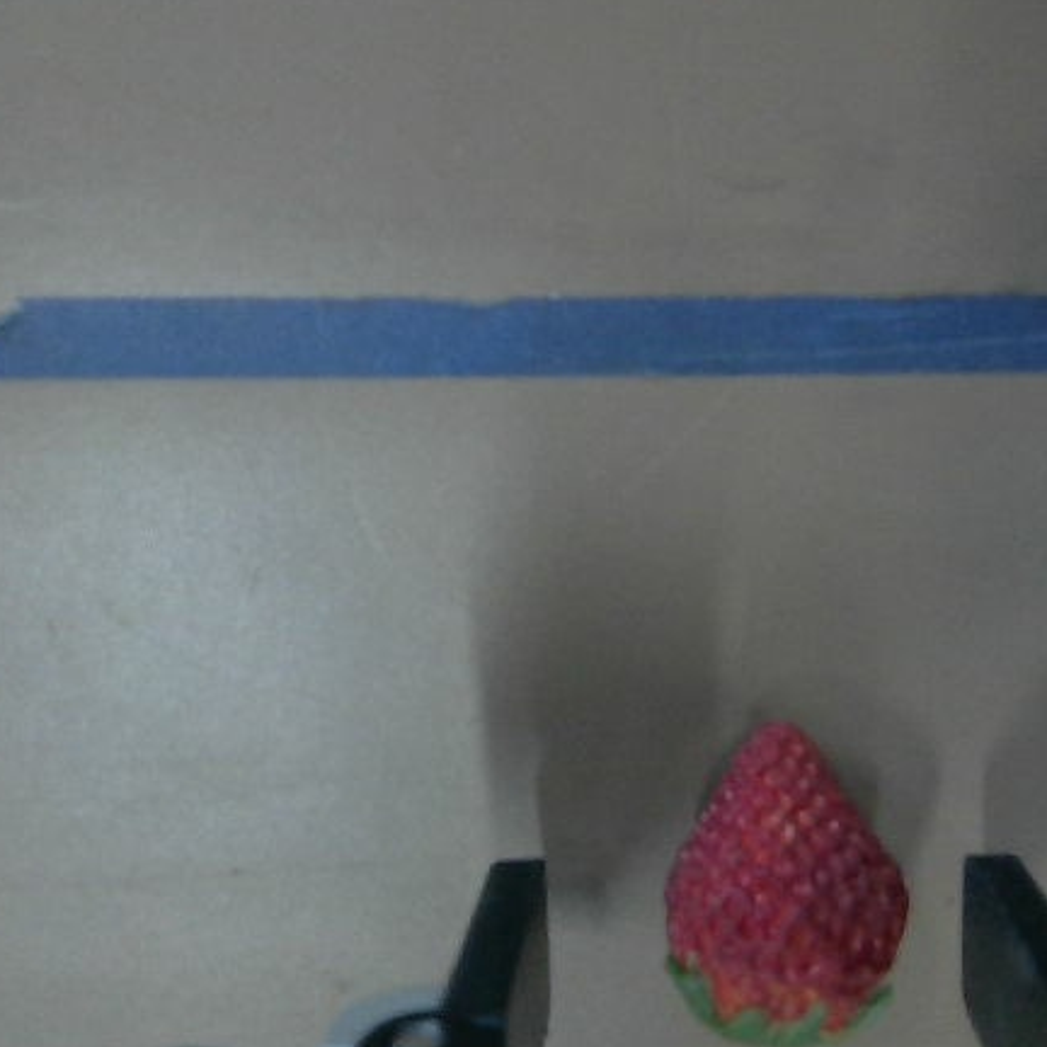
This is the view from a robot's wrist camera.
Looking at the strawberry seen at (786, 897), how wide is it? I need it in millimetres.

Approximately 31 millimetres.

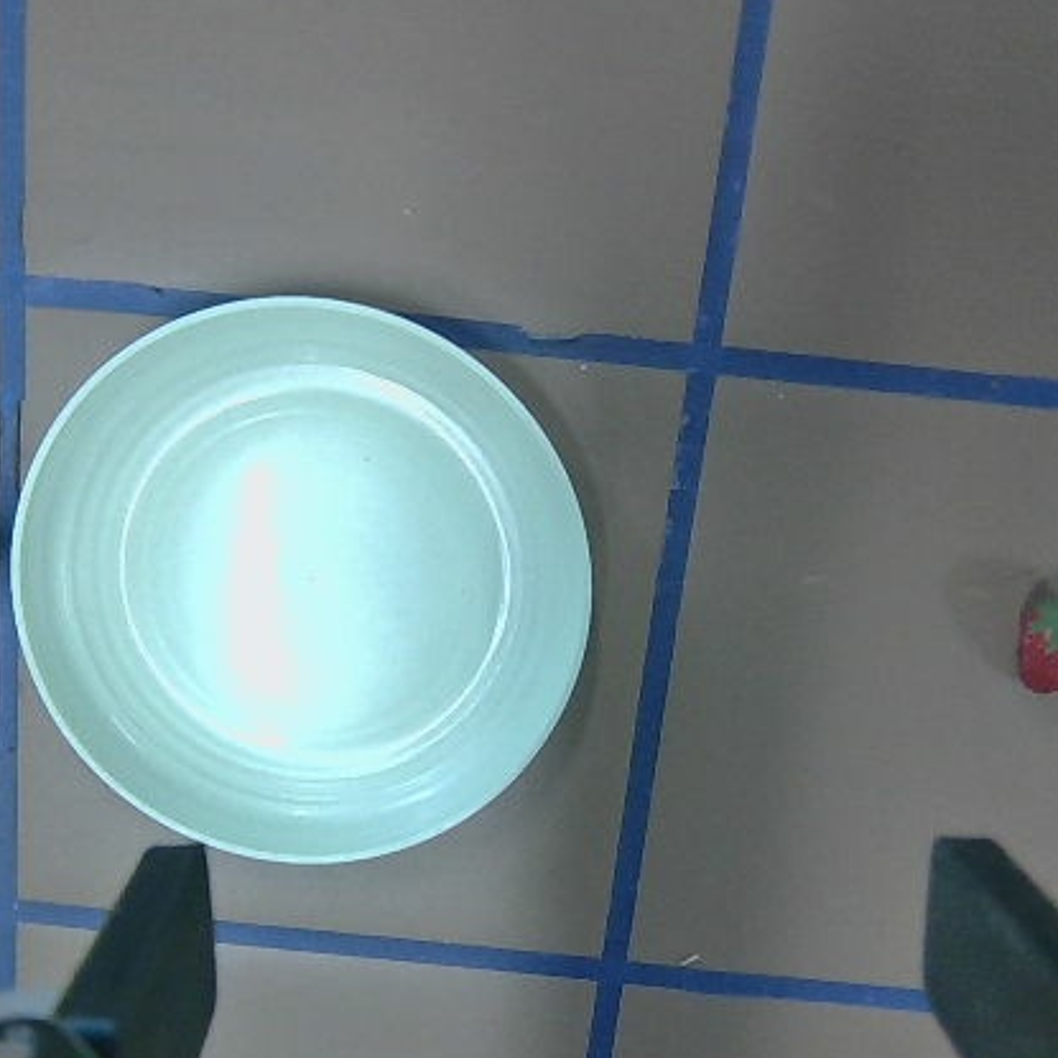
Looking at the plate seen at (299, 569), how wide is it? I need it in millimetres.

Approximately 196 millimetres.

